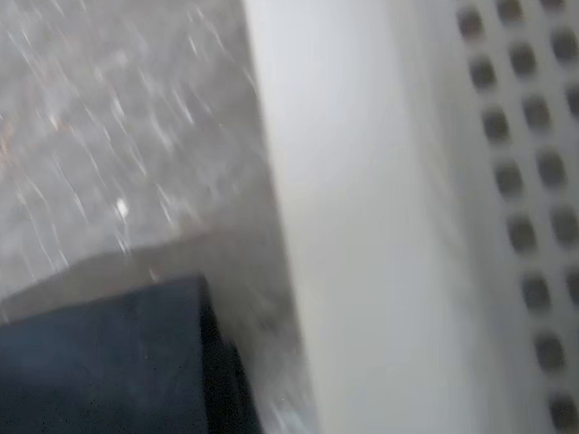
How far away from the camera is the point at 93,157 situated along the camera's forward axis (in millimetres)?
181

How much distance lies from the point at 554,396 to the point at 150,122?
0.522 ft

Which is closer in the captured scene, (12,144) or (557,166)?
(557,166)

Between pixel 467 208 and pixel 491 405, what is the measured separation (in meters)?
0.055

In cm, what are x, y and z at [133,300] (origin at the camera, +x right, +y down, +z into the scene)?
(-6.3, 3.2, 16.5)

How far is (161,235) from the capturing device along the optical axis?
6.71 inches

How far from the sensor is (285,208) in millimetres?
166

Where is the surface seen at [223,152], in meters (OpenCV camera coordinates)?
(-0.027, -0.024, 0.174)

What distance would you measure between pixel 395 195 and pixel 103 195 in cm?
11.4

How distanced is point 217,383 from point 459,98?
11.8 cm

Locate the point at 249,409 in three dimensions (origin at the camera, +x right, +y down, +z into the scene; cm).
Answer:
(-1.4, 6.6, 15.3)

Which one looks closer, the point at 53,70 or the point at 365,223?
the point at 365,223

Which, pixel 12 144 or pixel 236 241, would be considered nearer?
pixel 236 241

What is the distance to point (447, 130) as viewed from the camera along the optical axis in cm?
16.4

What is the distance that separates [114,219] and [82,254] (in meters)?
0.021

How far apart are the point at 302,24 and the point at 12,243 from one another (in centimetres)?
15.3

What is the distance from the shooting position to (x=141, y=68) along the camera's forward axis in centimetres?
18.6

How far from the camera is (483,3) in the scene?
166mm

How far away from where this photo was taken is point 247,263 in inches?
6.47

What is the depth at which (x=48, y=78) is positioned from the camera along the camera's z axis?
0.193 meters

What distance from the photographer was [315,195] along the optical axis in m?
0.166
